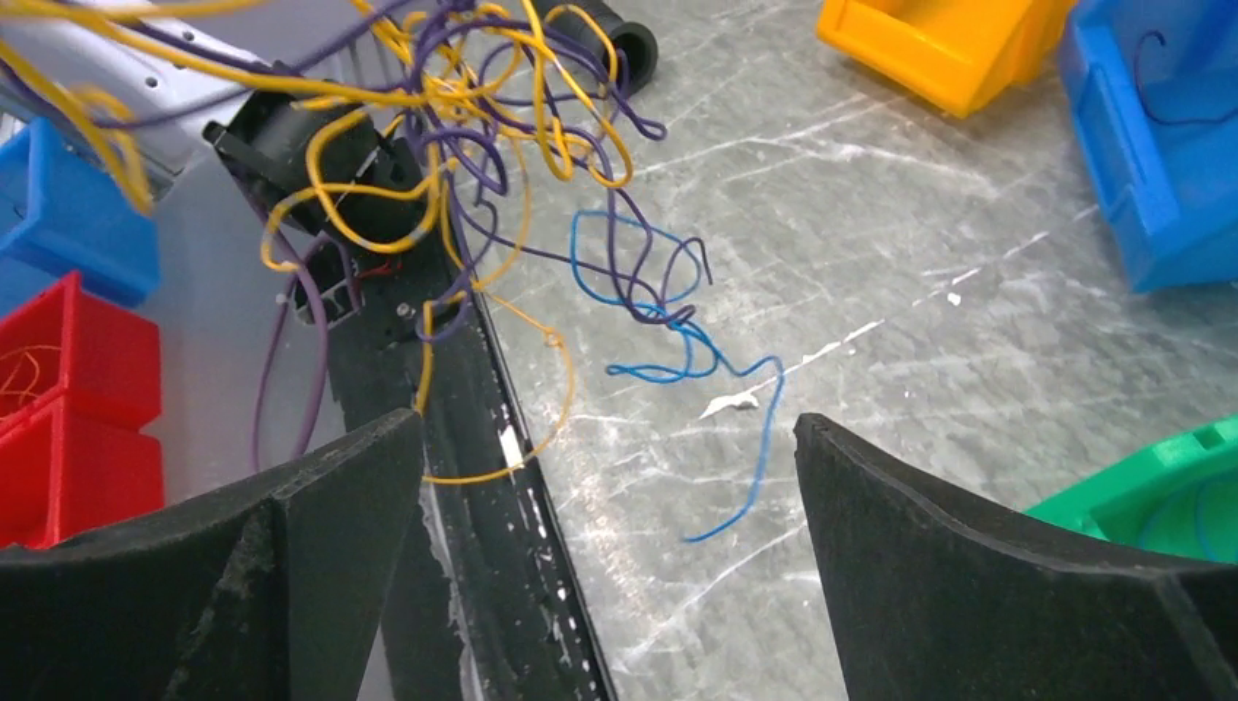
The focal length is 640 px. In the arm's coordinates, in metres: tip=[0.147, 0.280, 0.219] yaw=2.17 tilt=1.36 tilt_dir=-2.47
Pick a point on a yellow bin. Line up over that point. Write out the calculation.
Yellow bin: at (968, 66)
Going straight down, the gripper lands at: (755, 559)
Gap right in the image ~ 0.147 m
Gap up in the image ~ 0.242 m
Image right, in the arm's axes = (cos(yaw), sin(yaw)) = (cos(2.17), sin(2.17)) = (-0.564, 0.826)
Image up, in the arm's axes = (-sin(yaw), cos(yaw)) = (-0.826, -0.564)
Move = gap right * image right + gap up * image up = 0.147 * (-0.564, 0.826) + 0.242 * (-0.826, -0.564) = (-0.283, -0.015) m
Goal = tip + move = (0.147, 0.280) + (-0.283, -0.015) = (-0.136, 0.265) m
Distance to move = sqrt((-0.283)**2 + (-0.015)**2) = 0.283 m
Lined up to begin with (within 0.02 m)? 0.283 >= 0.02, so no
